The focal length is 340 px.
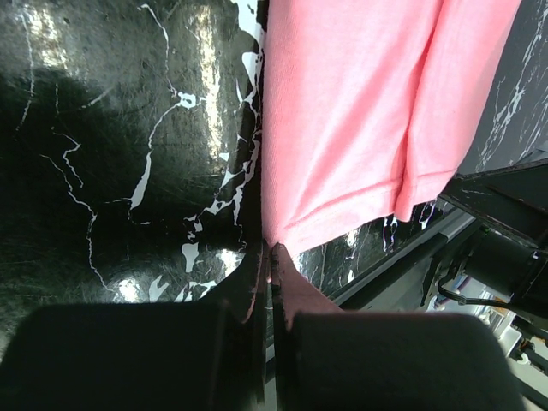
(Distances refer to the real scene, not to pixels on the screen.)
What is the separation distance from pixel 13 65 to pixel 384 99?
0.495 feet

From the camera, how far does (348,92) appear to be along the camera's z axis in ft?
0.490

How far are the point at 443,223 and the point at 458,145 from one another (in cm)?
12.0

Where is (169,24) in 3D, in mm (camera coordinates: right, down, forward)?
(-30, -52, 93)

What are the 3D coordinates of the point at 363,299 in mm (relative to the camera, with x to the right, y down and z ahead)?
(75, 77, 282)

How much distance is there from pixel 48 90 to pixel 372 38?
0.416 feet

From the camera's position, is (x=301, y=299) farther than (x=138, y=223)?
No

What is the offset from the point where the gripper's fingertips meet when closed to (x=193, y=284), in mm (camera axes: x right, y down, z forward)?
(-33, 13, -8)

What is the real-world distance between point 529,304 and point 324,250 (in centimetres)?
28.6

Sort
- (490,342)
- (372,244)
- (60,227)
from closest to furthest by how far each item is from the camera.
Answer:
(490,342), (60,227), (372,244)

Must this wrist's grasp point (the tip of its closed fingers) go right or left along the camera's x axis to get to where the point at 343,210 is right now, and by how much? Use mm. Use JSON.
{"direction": "right", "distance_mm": 39}

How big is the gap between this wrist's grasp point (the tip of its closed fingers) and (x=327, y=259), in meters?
0.069

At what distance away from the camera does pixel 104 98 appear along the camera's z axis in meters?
0.090

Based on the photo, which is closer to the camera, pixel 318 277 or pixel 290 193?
pixel 318 277

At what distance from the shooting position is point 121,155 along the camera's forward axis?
0.099m

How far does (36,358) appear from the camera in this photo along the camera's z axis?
3.1 centimetres

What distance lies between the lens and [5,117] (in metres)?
0.078

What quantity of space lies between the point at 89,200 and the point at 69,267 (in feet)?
0.075

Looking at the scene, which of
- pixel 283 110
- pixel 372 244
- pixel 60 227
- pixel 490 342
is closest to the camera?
pixel 490 342

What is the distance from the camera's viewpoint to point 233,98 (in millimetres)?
116

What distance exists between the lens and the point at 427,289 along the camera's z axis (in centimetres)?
37.5

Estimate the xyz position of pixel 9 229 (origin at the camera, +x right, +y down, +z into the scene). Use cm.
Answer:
(-7.1, 0.6, 8.8)

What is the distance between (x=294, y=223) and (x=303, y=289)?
6.6 centimetres

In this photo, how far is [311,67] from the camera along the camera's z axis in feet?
0.421

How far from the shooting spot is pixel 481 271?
1.285ft

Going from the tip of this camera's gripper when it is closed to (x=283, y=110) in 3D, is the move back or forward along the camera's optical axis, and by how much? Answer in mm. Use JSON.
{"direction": "back", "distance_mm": 21}

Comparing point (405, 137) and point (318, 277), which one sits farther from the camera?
point (405, 137)
